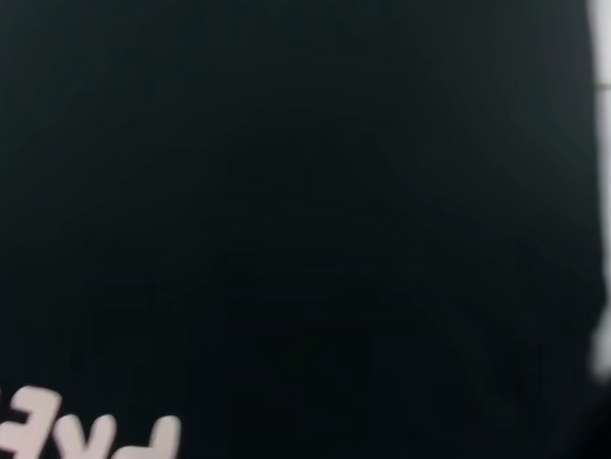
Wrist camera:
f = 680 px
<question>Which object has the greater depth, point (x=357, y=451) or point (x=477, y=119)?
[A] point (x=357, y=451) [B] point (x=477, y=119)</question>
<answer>[B]</answer>
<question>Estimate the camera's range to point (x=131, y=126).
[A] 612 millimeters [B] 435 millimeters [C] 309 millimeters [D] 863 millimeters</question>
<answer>[B]</answer>
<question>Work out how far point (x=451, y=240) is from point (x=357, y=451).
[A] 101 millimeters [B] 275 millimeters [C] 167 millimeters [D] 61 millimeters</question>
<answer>[A]</answer>
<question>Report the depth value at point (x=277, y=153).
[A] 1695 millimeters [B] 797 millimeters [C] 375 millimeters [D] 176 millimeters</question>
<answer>[C]</answer>
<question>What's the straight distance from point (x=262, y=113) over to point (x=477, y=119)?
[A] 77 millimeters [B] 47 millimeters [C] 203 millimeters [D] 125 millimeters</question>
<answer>[D]</answer>
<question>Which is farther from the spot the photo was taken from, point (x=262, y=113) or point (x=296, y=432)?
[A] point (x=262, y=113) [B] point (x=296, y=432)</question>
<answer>[A]</answer>
